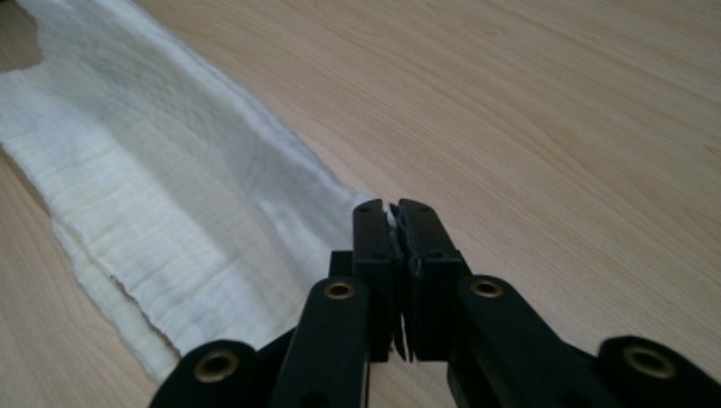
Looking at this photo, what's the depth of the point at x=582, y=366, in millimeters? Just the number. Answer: 50
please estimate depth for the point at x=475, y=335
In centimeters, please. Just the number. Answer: 6.1
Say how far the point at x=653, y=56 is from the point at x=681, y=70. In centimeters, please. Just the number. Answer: 2.0
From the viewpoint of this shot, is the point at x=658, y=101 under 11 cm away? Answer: nope
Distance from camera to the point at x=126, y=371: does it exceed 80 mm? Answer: yep
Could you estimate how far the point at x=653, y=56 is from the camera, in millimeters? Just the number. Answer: 270
